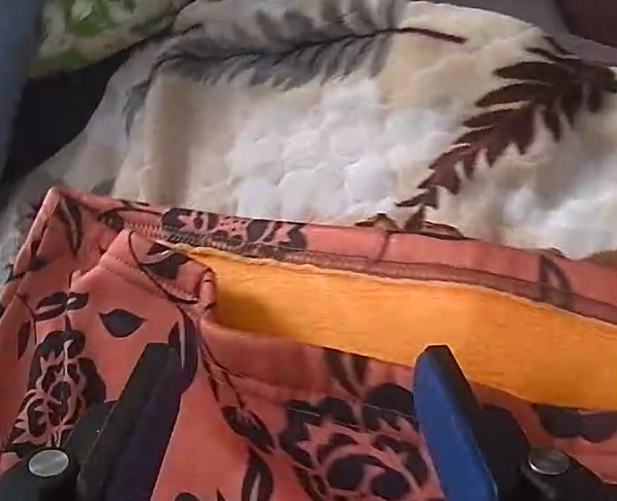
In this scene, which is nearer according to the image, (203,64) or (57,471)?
(57,471)

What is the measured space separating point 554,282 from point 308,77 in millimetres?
194

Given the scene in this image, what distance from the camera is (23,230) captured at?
35.5 cm

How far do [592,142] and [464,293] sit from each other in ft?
0.384

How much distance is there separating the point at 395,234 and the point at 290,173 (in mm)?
105

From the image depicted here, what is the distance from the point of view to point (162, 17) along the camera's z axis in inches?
13.69

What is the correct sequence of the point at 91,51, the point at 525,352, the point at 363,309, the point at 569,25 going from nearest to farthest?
1. the point at 525,352
2. the point at 363,309
3. the point at 569,25
4. the point at 91,51

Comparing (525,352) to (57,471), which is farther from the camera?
(525,352)

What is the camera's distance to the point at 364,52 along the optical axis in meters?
0.284

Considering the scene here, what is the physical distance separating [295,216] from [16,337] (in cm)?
15.4

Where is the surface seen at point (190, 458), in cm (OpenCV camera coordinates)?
(-4.1, 7.3, 18.2)

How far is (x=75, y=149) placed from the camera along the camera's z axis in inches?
14.86

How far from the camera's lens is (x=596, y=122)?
0.766 ft

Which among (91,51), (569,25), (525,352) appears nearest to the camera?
(525,352)

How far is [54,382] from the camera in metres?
0.226

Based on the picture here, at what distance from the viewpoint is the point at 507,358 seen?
0.167 m

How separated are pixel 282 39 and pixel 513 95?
0.141 meters

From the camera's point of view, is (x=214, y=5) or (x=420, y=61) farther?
(x=214, y=5)

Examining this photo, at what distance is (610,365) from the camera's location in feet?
0.515

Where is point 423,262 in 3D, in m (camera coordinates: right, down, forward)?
(0.040, 0.004, 0.190)

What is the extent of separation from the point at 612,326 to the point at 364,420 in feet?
0.287

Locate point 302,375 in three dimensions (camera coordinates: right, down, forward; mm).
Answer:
(-2, 43, 188)

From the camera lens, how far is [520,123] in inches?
9.16
